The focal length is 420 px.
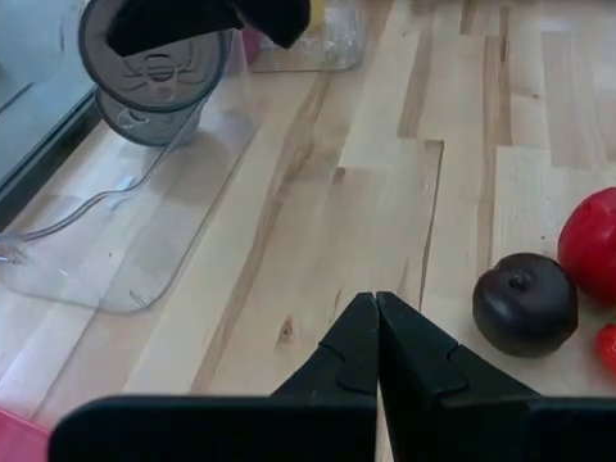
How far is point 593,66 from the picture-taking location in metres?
0.392

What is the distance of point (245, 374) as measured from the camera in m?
0.262

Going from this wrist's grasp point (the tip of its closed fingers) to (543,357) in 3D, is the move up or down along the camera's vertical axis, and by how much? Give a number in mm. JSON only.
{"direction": "down", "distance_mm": 55}

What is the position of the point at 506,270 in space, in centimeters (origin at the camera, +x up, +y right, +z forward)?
(-2.3, 11.6, 23.4)

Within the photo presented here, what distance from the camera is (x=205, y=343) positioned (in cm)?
27.9

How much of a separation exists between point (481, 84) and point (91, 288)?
1.286 ft

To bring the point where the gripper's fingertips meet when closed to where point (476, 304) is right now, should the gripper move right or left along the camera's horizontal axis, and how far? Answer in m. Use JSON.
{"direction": "right", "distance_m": 0.081}

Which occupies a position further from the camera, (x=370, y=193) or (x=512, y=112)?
(x=512, y=112)

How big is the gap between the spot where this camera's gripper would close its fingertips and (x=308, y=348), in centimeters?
16.6

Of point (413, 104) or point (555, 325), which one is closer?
point (555, 325)

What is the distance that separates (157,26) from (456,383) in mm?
257

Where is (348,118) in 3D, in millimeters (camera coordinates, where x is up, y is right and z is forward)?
(108, 39, 398)

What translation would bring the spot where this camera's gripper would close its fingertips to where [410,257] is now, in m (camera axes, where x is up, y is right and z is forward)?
(0.001, 0.055, 0.184)

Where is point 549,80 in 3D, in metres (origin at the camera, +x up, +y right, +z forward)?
(0.148, 0.237, 0.388)

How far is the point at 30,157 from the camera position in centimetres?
41.0

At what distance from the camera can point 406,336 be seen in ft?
0.254

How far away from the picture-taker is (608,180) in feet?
0.999

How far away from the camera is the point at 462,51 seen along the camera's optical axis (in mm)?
439

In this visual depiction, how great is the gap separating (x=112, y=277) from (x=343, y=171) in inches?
7.91

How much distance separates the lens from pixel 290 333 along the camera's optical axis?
0.897ft

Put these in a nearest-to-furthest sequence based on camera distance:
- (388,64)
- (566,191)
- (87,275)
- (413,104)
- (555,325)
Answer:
(555,325) < (566,191) < (87,275) < (413,104) < (388,64)

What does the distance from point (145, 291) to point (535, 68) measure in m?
0.416

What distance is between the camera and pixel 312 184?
1.157ft

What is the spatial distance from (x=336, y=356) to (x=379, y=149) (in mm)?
317

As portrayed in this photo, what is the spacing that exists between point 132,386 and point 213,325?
61 mm

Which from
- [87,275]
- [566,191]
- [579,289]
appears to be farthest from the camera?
[87,275]

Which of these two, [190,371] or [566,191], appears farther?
[566,191]
